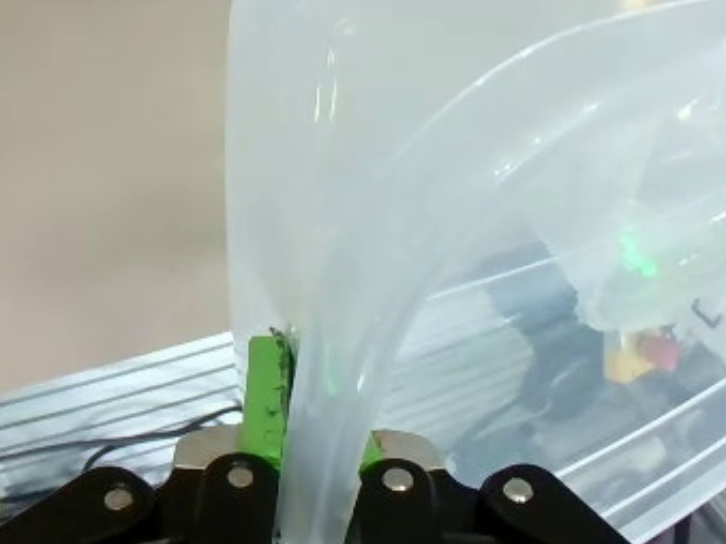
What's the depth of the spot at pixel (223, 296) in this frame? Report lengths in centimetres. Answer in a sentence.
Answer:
The spot at pixel (223, 296) sits 42.5 centimetres from the camera.
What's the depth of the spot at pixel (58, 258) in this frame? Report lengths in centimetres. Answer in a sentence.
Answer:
The spot at pixel (58, 258) sits 35.9 centimetres from the camera.
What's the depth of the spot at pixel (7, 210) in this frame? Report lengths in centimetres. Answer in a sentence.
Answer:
The spot at pixel (7, 210) sits 32.8 centimetres from the camera.
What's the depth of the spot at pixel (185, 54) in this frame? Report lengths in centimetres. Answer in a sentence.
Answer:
The spot at pixel (185, 54) sits 32.1 centimetres from the camera.
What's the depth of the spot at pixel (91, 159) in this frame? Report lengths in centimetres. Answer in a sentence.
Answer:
The spot at pixel (91, 159) sits 33.2 centimetres from the camera.
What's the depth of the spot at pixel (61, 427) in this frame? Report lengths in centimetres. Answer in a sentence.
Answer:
The spot at pixel (61, 427) sits 63.7 centimetres from the camera.
